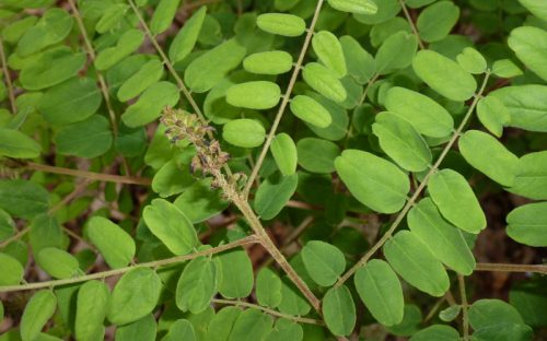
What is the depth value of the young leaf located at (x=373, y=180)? 40.4 cm.
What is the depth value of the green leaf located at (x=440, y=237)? 40.1 cm.
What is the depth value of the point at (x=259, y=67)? 42.3 cm.
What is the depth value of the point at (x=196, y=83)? 46.1 cm.
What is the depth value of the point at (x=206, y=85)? 46.0 cm.
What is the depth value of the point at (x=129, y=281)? 40.3 cm.
